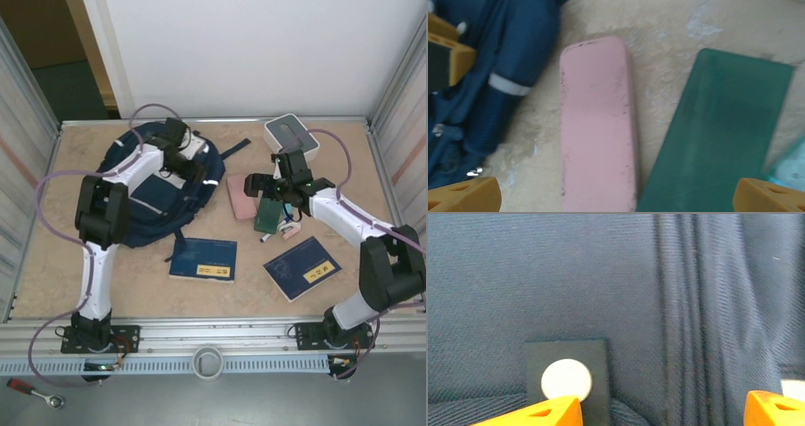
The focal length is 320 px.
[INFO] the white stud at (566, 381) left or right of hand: left
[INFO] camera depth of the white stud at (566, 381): 9 centimeters
